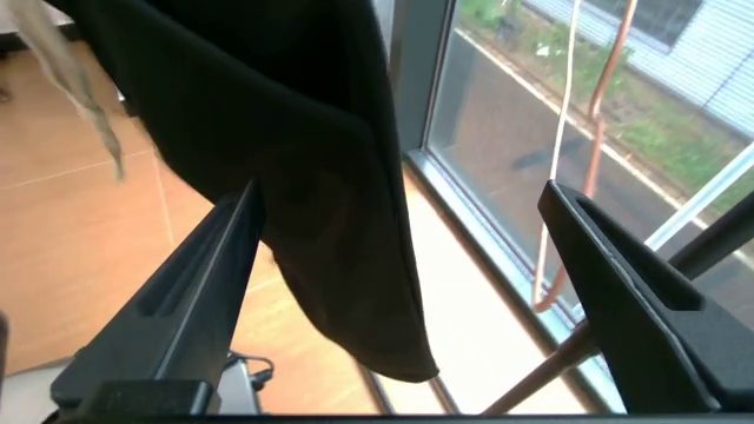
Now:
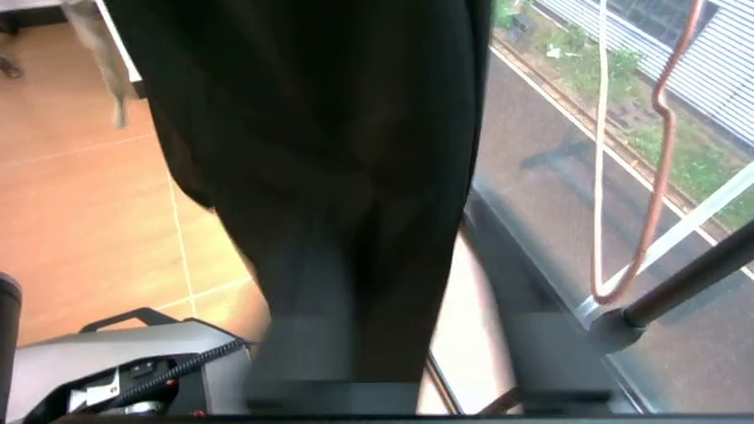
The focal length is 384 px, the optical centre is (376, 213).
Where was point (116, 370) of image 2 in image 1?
hidden
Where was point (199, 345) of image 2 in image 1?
hidden
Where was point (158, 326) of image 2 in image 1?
hidden
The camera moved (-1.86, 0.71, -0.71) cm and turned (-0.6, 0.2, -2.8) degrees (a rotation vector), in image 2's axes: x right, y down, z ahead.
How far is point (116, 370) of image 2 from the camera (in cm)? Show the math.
Same point in image 1: hidden, so can't triangulate
Depth by eye: about 79.7 cm
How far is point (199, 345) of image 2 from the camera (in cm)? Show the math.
Same point in image 1: hidden, so can't triangulate
Depth by eye: about 86.3 cm
